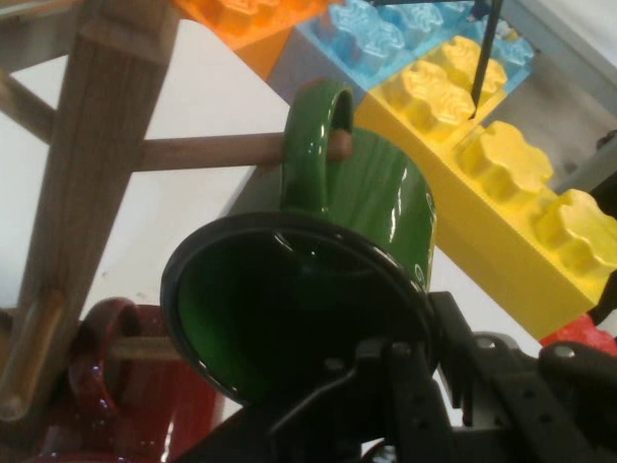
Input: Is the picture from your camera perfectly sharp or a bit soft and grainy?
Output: A bit soft and grainy
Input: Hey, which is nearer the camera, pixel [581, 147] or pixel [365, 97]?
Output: pixel [365, 97]
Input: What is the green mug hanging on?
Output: A wooden peg
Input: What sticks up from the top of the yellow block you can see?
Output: Raised, rounded bumpy studs
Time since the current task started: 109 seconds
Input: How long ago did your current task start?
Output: My current task started 109 seconds ago.
